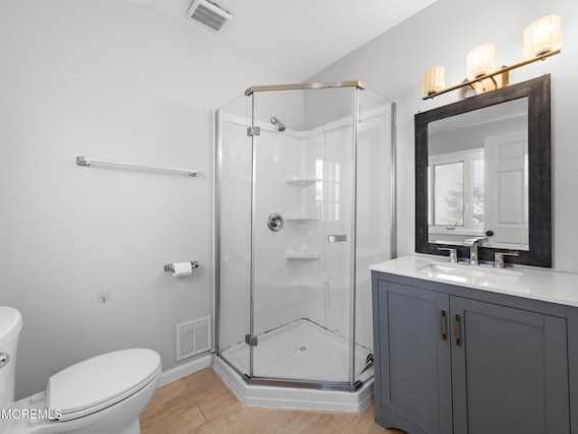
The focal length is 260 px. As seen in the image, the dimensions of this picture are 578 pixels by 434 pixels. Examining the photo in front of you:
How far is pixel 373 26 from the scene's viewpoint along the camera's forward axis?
6.40 ft

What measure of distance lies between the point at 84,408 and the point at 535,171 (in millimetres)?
2306

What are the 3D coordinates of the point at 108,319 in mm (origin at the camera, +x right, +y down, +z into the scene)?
(-1139, 647, 1641)

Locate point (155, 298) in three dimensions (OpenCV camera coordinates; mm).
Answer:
(-933, 570, 1830)

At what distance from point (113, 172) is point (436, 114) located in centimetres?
209

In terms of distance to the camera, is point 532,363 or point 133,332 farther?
point 133,332

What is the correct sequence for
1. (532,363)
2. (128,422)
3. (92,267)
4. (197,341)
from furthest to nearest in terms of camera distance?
(197,341), (92,267), (128,422), (532,363)

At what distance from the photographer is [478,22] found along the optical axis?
154cm

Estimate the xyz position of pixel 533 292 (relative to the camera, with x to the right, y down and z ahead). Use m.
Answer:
(0.93, 0.29, 1.02)

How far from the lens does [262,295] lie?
1.97m

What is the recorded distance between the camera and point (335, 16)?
1846mm

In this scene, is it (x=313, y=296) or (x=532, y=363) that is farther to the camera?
(x=313, y=296)

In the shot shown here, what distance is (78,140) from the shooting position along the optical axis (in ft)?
5.02

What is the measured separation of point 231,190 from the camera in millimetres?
2012

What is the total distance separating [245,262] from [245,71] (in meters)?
1.64

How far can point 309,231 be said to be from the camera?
79.3 inches

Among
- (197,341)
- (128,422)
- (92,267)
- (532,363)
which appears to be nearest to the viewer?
(532,363)

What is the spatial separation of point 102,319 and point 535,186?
2.55m

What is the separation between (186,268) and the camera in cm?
186

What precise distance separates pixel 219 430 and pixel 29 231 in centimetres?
149

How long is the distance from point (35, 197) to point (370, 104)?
2.10 m

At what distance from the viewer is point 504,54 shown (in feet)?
4.81

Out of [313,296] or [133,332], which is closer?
[133,332]
